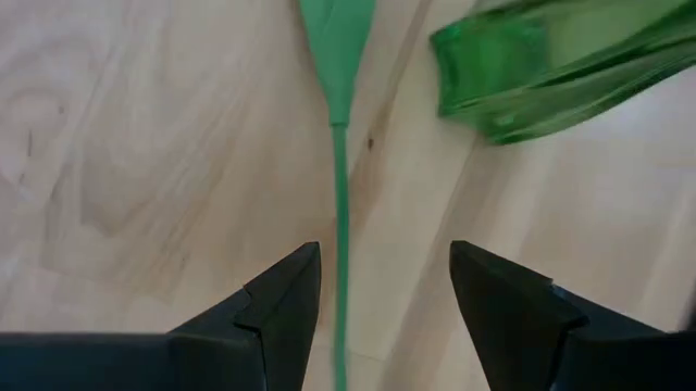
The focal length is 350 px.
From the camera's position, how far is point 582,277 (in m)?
0.188

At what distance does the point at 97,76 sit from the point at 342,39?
8.2cm

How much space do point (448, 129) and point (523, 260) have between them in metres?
0.077

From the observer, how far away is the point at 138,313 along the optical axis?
12.5 cm

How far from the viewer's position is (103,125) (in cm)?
11.6

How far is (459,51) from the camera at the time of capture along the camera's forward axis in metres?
0.141

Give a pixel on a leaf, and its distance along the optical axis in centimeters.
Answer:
(337,43), 12.4 centimeters

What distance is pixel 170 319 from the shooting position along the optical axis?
0.422 feet

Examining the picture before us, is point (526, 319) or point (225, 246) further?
point (225, 246)

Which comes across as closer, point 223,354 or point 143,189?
point 223,354

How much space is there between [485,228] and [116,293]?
0.502ft

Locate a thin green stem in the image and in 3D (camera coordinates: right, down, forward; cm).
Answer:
(340, 217), at (-0.4, 0.8, 14.4)

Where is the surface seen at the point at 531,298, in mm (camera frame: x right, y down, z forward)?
(35, 19, 68)

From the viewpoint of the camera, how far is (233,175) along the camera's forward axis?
5.12 inches

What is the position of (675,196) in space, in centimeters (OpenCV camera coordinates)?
(18.9, -0.2, 20.3)

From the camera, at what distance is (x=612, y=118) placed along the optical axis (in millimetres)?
183

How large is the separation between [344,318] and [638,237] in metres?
0.176

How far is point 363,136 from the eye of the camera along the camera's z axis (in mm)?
143
